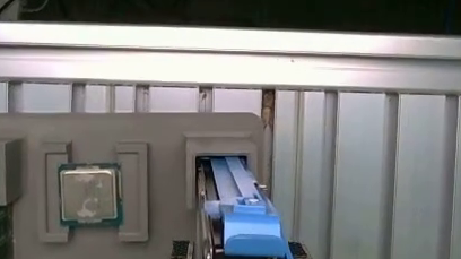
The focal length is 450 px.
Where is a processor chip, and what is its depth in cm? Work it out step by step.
Position in the image: (89, 193)
Endpoints: (59, 194), (120, 193)
Apparent size = sqrt((120 - 59)^2 + (194 - 193)^2) = 61 px
True size: about 3.6 cm
Distance from the camera = focal length * true size / apparent size = 450 * 3.6 / 61 = 26.6 cm
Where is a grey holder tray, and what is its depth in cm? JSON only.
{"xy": [161, 131], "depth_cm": 27.3}
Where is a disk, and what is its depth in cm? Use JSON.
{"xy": [234, 190], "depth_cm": 18.1}
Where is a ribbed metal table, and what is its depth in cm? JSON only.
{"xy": [419, 183], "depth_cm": 29.0}
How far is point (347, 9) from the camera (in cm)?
112.8
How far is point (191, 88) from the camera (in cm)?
28.1
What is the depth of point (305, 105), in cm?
28.5
